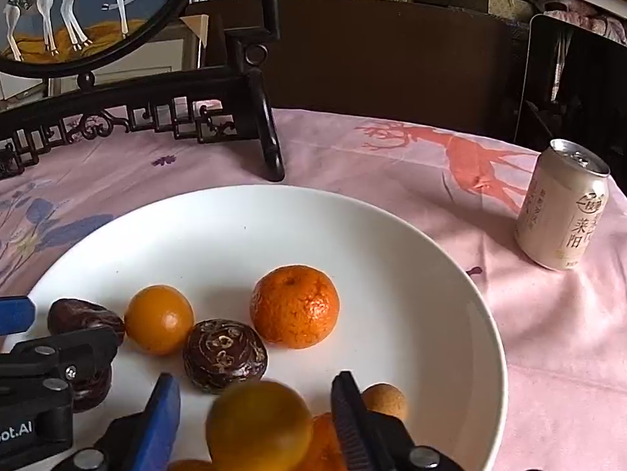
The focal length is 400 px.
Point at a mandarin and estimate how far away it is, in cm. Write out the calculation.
Location: (294, 305)
Edge pixels: (252, 293), (337, 317)
Span in pixels = sqrt((337 - 252)^2 + (317 - 293)^2) = 88 px
Actual span ≈ 4.4 cm
Distance from the camera = focal length * actual span / span in pixels = 400 * 4.4 / 88 = 20.0 cm
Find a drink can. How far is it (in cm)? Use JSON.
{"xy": [567, 197], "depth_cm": 21.1}
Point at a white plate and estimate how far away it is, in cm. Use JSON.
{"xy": [416, 328], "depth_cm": 20.7}
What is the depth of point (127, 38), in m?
0.33
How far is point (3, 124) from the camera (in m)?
0.36
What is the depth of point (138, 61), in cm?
104.4
